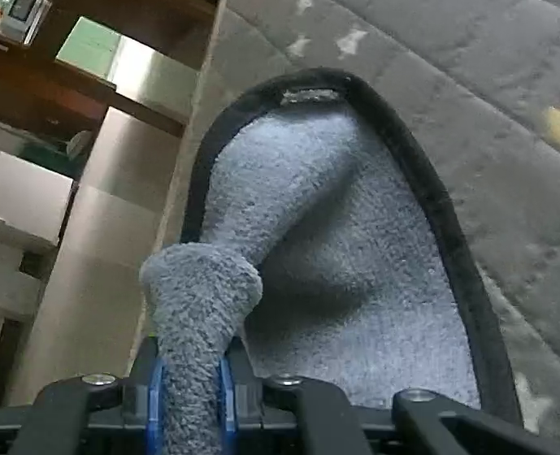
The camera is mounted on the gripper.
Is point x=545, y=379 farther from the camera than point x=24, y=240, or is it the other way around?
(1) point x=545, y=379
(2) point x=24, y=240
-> 2
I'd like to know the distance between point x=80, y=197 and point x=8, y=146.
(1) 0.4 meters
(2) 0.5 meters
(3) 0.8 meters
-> 3
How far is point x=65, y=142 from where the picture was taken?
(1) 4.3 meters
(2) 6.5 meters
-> 1
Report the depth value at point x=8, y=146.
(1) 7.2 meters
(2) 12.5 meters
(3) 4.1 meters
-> 3
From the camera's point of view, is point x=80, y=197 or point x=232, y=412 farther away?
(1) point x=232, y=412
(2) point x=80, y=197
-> 2
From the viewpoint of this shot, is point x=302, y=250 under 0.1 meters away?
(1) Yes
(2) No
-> 2
